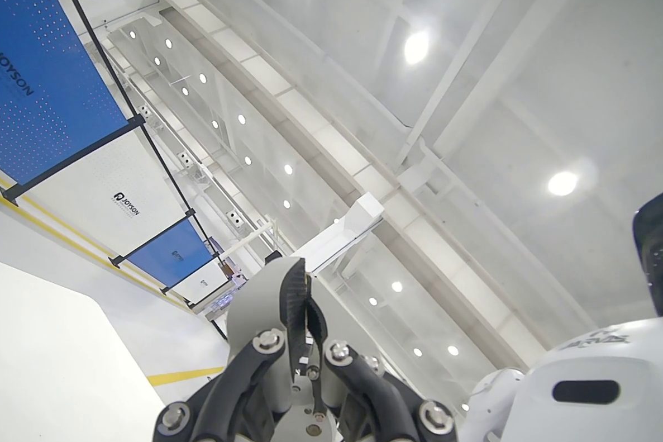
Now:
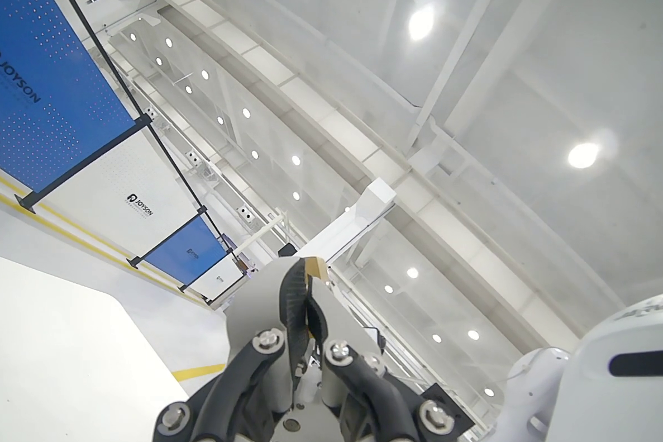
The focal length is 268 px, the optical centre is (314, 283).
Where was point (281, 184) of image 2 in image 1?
[272, 191]
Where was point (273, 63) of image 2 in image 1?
[271, 73]
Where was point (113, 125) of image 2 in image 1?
[105, 123]
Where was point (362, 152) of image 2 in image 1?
[353, 167]
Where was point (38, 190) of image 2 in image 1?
[23, 182]
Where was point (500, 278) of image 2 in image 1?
[480, 296]
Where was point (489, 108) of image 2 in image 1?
[476, 133]
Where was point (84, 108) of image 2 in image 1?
[77, 104]
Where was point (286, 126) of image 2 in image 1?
[281, 135]
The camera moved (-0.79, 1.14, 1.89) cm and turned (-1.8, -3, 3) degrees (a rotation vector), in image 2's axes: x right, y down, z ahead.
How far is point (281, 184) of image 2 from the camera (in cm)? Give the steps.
Same point in image 1: (272, 191)
Lens distortion: small
Corrected for the turn = (272, 191) rotated by (1.8, 3, -3) degrees = (281, 184)
Parallax in x = 281 - 281 = 0 px, too small to triangulate
Depth by eye ≈ 727.2 cm
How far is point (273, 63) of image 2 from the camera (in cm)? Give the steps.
Same point in image 1: (271, 73)
Lens distortion: too large to triangulate
Depth by eye ≈ 586.0 cm
